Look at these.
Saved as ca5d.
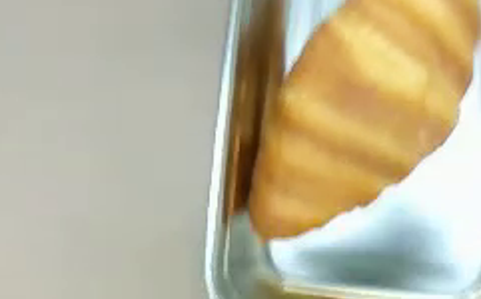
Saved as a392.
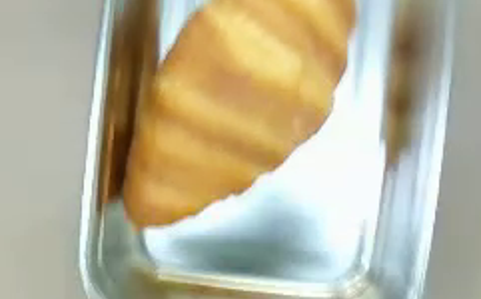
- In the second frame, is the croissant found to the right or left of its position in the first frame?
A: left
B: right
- A
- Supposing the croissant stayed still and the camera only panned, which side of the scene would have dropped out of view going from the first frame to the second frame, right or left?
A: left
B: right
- A
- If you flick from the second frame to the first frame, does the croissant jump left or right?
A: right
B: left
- A
